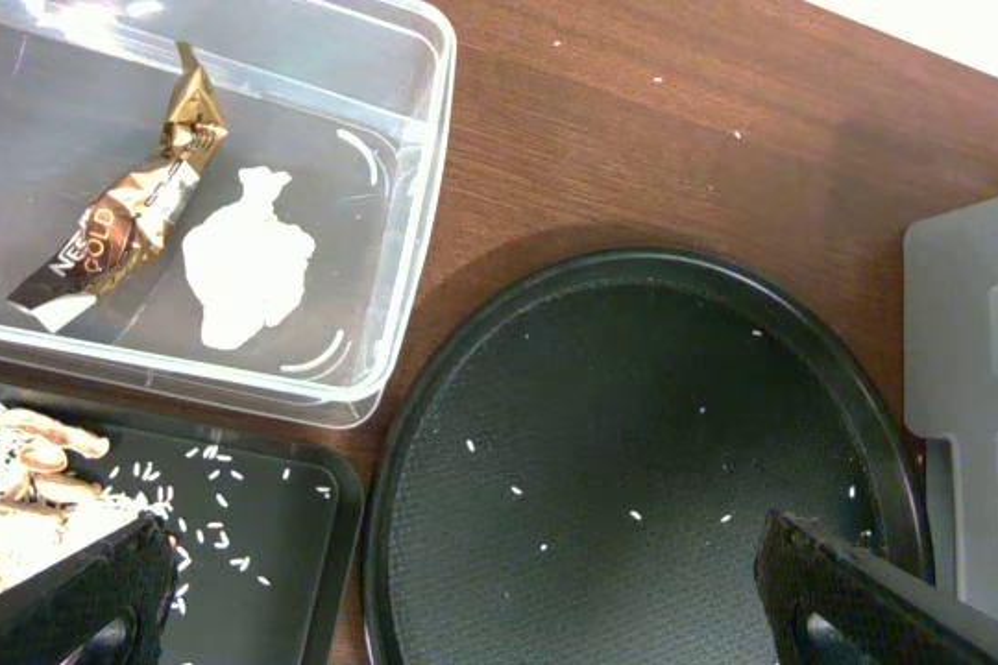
tool tip to the gold wrapper @ (130, 215) - 27.5 cm
three-part end effector move to the black tray @ (250, 621) - 11.0 cm to the left, 18.8 cm down, 13.3 cm forward
